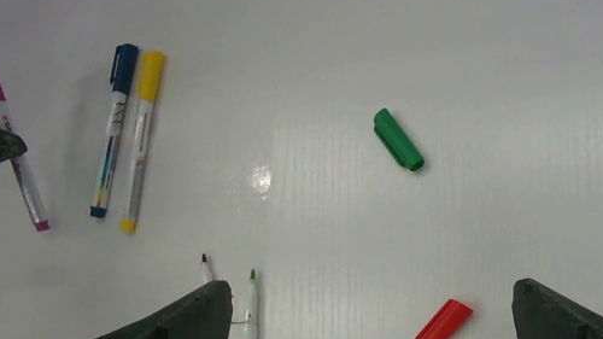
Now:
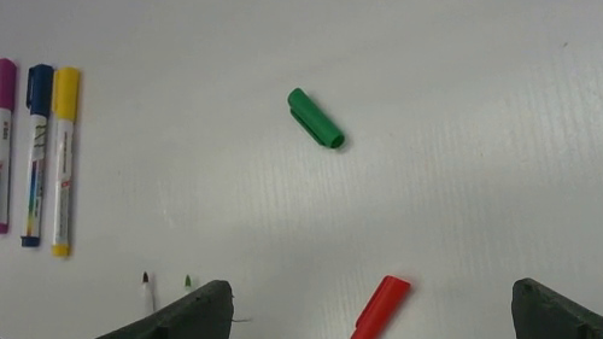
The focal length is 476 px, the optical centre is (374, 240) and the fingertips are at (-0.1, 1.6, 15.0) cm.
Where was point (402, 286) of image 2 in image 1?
[464, 311]
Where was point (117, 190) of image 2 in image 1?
[190, 175]
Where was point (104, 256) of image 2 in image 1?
[169, 236]
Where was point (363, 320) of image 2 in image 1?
[423, 337]
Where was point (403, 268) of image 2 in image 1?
[467, 293]
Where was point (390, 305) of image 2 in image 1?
[450, 327]
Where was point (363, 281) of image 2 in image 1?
[427, 301]
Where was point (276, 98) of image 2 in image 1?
[361, 113]
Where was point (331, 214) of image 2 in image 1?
[402, 232]
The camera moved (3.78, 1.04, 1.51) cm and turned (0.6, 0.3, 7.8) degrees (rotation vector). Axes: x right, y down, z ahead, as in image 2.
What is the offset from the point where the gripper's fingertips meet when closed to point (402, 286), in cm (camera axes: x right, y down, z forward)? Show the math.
Same point in image 1: (464, 311)
Lens distortion: small
Corrected for the turn = (464, 311) rotated by (-0.6, -0.3, -7.8) degrees = (471, 303)
Shift in x = 471 - 402 = 69 px
Pixels from centre = 471 - 374 = 97 px
Depth = (focal length × move right - pixels from centre × move ahead) / shift = (476 × 3.78 - 97 × 1.51) / 69 = (1799.28 - 146.47) / 69 = 1652.81 / 69 = 24.0 cm
Right of the camera = (x - centre x) × depth / focal length = (402 - 374) × 24.0 / 476 = 1.4 cm
Down from the camera = (y - centre y) × depth / focal length = (286 - 240) × 24.0 / 476 = 2.3 cm
Offset = (right, down, depth) - fingertips = (1.4, 2.3, 24.0) - (-0.1, 1.6, 15.0) = (1.5, 0.7, 9.0) cm
Between the fingers? no
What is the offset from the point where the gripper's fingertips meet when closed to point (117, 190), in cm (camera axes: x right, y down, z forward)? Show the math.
Same point in image 1: (190, 175)
Lens distortion: small
Corrected for the turn = (190, 175) rotated by (-0.6, -0.3, -7.8) degrees = (181, 206)
Shift in x = 181 - 117 = 64 px
Pixels from centre = 181 - 374 = -193 px
Depth = (focal length × move right - pixels from centre × move ahead) / shift = (476 × 3.78 - (-193) × 1.51) / 64 = (1799.28 - (-291.43)) / 64 = 2090.71 / 64 = 32.7 cm
Right of the camera ≈ -17.9 cm
Down from the camera ≈ -3.5 cm
Offset = (right, down, depth) - fingertips = (-17.9, -3.5, 32.7) - (-0.1, 1.6, 15.0) = (-17.8, -5.1, 17.7) cm
Between the fingers? no
